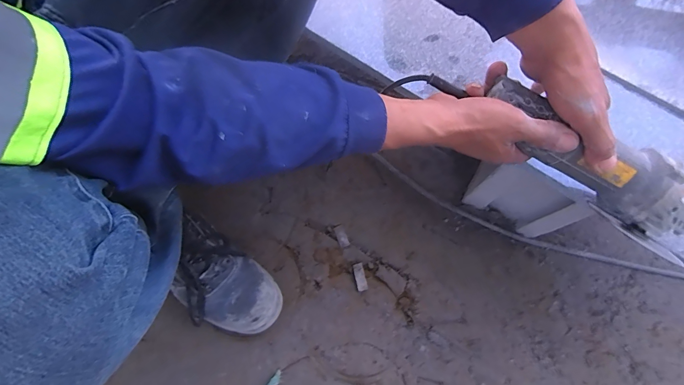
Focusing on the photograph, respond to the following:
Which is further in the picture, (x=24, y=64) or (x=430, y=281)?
(x=430, y=281)

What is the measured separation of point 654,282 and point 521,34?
22.42 inches

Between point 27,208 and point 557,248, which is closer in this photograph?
point 27,208

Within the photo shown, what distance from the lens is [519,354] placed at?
545mm

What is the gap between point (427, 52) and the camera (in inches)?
20.12

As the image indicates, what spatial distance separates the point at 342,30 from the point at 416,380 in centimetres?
56.1

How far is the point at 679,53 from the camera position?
526 mm

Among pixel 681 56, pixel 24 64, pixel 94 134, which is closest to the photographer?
pixel 24 64

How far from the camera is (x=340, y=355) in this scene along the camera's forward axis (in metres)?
0.546

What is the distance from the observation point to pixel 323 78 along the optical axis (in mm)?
313

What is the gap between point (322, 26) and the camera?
1.691 ft

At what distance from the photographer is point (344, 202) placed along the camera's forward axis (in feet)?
2.078

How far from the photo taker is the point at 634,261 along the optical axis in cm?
61.6

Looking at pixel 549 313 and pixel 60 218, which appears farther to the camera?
pixel 549 313

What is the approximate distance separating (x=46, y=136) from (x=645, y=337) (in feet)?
2.662

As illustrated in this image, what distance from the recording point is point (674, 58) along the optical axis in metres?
0.523

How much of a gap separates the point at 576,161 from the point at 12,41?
447mm

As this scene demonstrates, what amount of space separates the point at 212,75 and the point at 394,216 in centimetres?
43.3

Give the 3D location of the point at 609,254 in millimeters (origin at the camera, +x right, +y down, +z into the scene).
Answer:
(487, 114, 618)

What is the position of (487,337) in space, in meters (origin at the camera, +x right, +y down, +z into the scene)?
(0.237, 0.237, 0.554)

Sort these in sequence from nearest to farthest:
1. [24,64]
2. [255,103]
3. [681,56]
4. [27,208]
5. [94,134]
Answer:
[27,208]
[24,64]
[94,134]
[255,103]
[681,56]

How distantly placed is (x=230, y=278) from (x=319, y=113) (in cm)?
32.1

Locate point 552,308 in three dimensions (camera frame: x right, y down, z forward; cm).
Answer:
(35.4, 19.6, 57.0)
